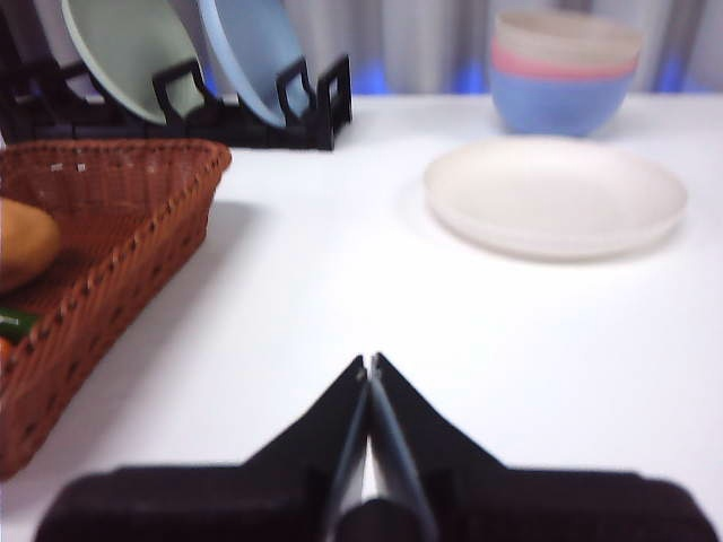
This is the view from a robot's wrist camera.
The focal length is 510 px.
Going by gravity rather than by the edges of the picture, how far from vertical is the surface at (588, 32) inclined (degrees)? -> 25
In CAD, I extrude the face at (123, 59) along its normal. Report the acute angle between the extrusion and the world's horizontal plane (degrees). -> 22
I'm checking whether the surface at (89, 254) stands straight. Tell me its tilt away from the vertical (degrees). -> 89
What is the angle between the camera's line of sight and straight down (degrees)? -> 57
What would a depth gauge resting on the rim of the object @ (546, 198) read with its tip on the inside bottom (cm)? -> 2.5
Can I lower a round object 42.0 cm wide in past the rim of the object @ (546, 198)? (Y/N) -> N
